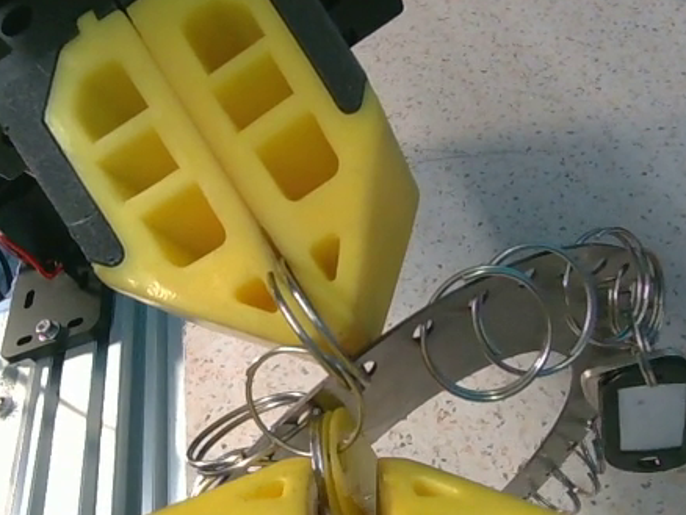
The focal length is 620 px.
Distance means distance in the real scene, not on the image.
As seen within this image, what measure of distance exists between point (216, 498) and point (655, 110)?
37.0 cm

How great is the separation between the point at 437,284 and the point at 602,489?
0.128m

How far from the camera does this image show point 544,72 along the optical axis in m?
0.415

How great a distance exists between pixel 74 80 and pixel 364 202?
0.049 meters

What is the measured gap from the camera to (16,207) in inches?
14.51

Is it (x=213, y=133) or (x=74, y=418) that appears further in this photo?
(x=74, y=418)

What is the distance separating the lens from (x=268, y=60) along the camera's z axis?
9.2 centimetres

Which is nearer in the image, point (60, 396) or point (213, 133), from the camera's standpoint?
point (213, 133)

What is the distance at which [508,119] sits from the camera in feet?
1.297

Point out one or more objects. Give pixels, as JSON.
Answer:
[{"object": "white-tagged key", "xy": [650, 420]}]

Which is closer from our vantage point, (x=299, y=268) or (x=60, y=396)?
(x=299, y=268)

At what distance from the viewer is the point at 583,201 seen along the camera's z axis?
1.102 ft

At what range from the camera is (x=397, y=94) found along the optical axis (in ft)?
1.463

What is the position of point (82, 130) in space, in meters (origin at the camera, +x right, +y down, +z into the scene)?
(-0.040, -0.020, 0.095)

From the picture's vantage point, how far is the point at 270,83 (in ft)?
0.308

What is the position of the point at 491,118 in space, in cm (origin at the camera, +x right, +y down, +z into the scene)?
(9.7, -9.1, 40.1)

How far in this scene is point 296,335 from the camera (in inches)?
3.52

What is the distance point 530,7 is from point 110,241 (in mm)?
459
